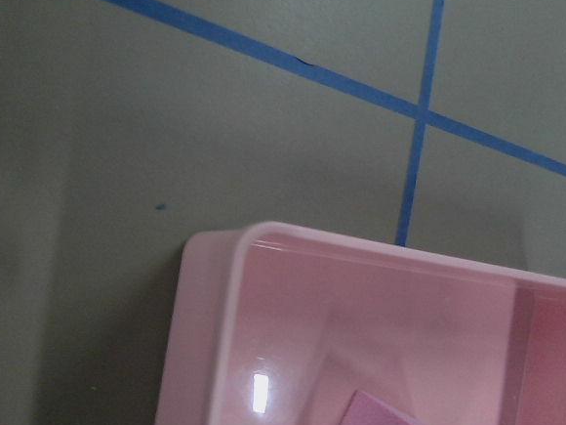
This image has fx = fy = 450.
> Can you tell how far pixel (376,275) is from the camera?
12.0 in
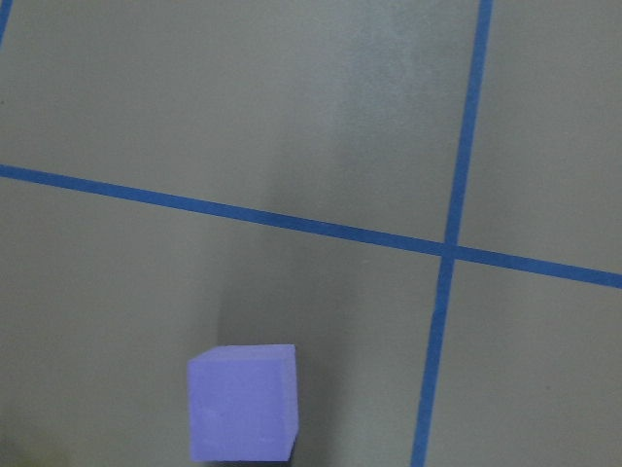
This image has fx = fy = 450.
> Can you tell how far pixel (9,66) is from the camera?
14.8 in
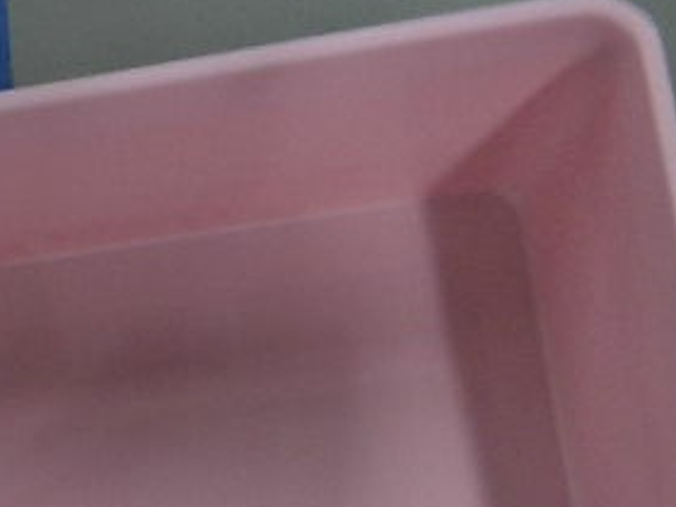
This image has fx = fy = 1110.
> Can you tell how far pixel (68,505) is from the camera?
12.4 in
